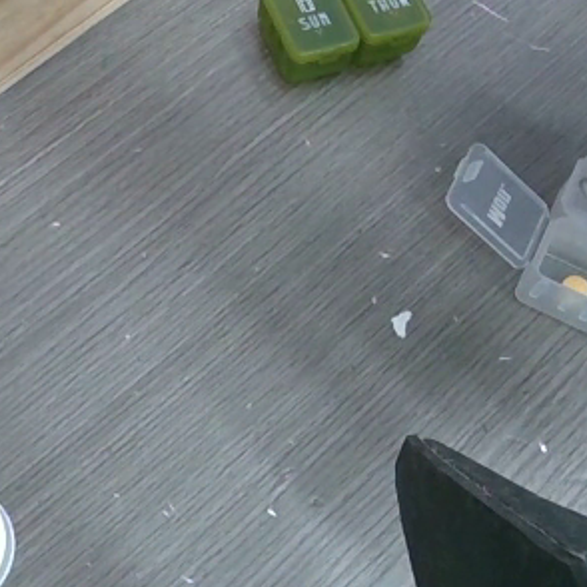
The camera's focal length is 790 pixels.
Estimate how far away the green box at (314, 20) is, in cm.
29.4
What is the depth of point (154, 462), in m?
0.260
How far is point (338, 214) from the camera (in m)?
0.293
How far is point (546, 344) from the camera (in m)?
0.275
